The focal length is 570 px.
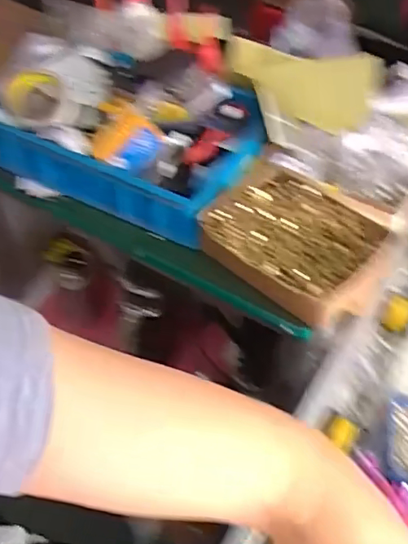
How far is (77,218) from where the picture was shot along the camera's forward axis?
84.7 cm

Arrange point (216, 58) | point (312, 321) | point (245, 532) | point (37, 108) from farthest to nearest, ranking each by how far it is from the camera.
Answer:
point (216, 58) → point (37, 108) → point (312, 321) → point (245, 532)

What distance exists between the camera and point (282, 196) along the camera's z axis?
790 millimetres

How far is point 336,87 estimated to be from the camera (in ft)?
2.978

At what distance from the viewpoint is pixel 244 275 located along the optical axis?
2.357 feet

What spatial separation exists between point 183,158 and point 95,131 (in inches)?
5.80

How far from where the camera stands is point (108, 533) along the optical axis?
1185 mm

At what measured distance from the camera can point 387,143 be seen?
2.663ft

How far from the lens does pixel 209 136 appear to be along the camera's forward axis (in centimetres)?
84.9

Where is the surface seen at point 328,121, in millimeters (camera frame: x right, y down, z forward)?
(214, -257, 954)

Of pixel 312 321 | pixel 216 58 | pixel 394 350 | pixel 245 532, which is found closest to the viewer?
pixel 245 532

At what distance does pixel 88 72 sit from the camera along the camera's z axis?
37.28 inches

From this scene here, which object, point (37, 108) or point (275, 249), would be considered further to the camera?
point (37, 108)

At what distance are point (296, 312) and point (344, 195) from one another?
0.695 ft

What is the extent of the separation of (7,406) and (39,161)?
0.663 metres

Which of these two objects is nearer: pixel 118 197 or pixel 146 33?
pixel 118 197

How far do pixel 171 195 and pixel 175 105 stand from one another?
0.210 meters

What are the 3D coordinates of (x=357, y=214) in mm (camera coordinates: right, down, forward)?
(212, -79, 771)

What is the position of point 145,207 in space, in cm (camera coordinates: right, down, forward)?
(-7.9, -8.7, 76.9)

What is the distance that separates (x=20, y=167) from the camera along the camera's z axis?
86.5 centimetres

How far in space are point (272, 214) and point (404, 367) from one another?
273 millimetres

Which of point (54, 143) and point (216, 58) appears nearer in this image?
point (54, 143)

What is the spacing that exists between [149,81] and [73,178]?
215mm
